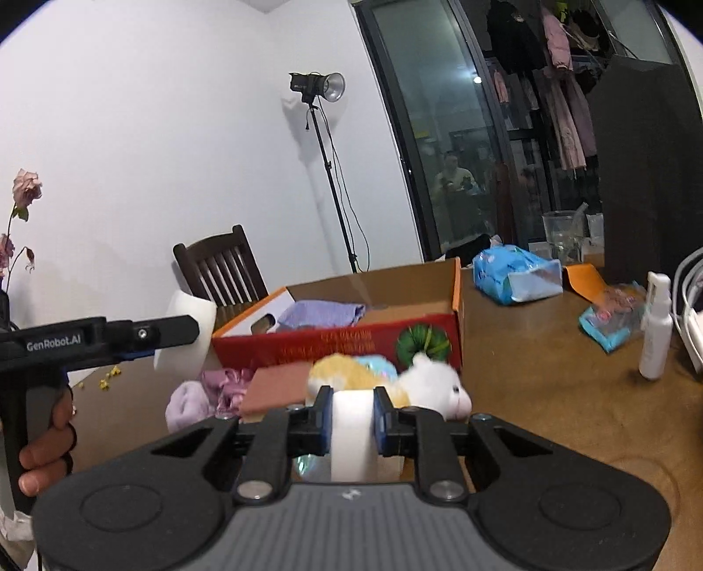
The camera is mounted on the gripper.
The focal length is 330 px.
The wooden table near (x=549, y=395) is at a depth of 242 mm.
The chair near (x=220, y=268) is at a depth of 1143 mm.
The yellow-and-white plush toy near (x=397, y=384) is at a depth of 241 mm.
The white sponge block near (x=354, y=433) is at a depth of 118 mm.
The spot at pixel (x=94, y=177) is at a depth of 681 mm.
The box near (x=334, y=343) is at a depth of 345 mm.
